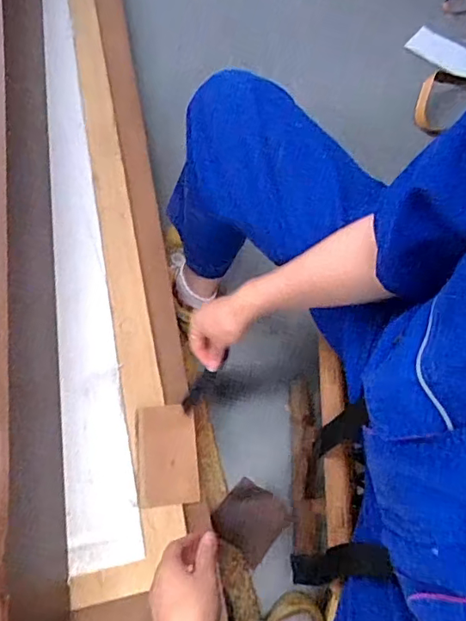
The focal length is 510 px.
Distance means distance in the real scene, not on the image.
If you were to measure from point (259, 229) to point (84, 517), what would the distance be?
425 mm

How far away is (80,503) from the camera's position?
0.65 m

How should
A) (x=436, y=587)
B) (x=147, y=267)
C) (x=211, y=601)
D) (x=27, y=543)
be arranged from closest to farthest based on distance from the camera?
(x=436, y=587) → (x=211, y=601) → (x=27, y=543) → (x=147, y=267)

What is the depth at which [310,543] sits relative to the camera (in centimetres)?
81.1

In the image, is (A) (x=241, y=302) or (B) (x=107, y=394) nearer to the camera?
(A) (x=241, y=302)

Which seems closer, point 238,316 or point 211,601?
point 211,601

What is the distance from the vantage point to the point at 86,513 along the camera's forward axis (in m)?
0.64

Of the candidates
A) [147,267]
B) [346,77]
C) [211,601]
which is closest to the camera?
[211,601]

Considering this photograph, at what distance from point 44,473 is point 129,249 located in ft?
1.16

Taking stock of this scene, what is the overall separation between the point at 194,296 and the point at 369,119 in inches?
60.87

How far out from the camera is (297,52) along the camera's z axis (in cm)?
185.5

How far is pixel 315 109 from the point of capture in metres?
2.00

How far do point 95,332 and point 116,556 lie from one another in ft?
0.98

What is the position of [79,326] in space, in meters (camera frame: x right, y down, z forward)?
(-0.223, 0.023, 0.747)

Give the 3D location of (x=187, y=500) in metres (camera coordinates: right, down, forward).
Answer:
(-0.059, 0.246, 0.665)

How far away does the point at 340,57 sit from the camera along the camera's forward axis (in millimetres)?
1852

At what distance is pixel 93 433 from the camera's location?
692mm

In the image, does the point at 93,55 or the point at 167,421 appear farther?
the point at 93,55

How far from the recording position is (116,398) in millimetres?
709

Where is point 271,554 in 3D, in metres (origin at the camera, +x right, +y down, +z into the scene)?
(0.061, 0.391, 0.820)

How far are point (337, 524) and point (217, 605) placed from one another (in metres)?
0.20

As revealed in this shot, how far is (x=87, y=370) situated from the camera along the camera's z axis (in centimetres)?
72.6
